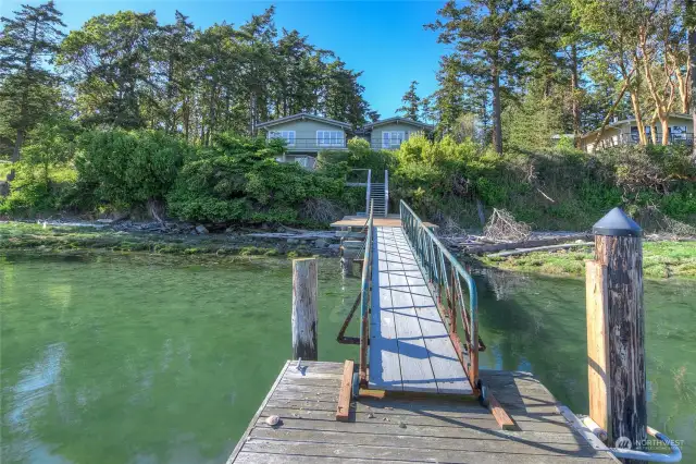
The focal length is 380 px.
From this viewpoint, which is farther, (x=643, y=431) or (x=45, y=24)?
(x=45, y=24)

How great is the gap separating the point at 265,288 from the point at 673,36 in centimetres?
2500

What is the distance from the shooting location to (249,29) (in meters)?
35.5

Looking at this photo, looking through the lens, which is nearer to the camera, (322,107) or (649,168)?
(649,168)

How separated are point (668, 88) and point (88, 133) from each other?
36.6 meters

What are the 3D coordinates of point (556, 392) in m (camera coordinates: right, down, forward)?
(2.78, 2.14, 5.04)

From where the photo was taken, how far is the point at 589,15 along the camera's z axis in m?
19.5

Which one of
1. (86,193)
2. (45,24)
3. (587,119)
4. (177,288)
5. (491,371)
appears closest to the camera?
(491,371)

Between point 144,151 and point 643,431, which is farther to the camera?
point 144,151

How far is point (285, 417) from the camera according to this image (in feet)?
9.75

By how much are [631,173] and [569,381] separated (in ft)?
70.5

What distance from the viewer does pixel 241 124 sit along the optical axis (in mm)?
37656

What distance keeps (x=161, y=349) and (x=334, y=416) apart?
455cm

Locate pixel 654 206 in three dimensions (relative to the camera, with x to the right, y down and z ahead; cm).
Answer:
(1648, -138, 2036)

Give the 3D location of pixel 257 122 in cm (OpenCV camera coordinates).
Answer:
(-887, -1068, 3694)

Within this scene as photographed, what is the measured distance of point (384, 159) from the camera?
23.2 meters

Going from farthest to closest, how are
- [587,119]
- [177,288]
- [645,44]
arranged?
[587,119], [645,44], [177,288]

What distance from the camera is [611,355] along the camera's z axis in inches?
118

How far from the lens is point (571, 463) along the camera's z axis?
250 cm

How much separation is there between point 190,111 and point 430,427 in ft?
134

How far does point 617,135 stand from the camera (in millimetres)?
29344

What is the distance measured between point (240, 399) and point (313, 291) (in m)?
1.68

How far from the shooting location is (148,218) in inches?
925
